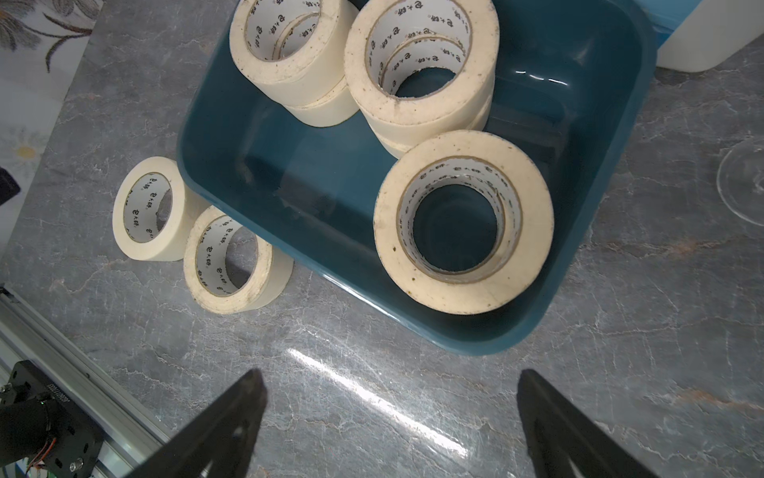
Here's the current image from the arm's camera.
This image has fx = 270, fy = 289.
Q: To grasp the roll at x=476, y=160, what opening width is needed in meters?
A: 0.114 meters
